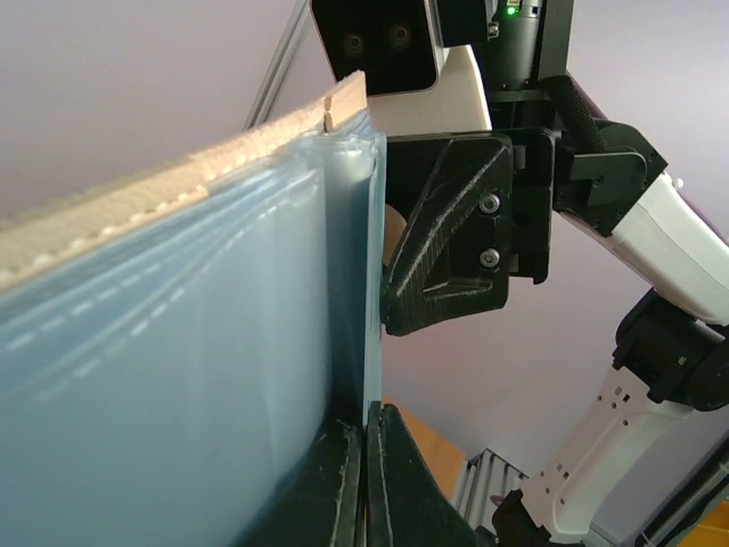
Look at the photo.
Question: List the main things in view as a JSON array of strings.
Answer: ["pale blue stitched item with a beige edge", "black gripper fingers", "white and black robot arm", "metal rails", "small green light"]

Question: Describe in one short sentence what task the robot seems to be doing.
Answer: Two robot grippers seem to be handling or opening a stitched, folding item together.

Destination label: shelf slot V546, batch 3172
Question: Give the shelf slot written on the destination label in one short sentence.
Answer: The shelf slot is V546.

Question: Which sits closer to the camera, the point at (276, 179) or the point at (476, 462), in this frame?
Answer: point at (276, 179)

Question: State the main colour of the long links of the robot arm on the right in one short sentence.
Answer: The long links of the arm are white.

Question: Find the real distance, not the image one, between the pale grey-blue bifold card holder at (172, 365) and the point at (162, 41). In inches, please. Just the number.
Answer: 28.8

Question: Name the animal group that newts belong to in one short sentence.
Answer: Newts are amphibians.

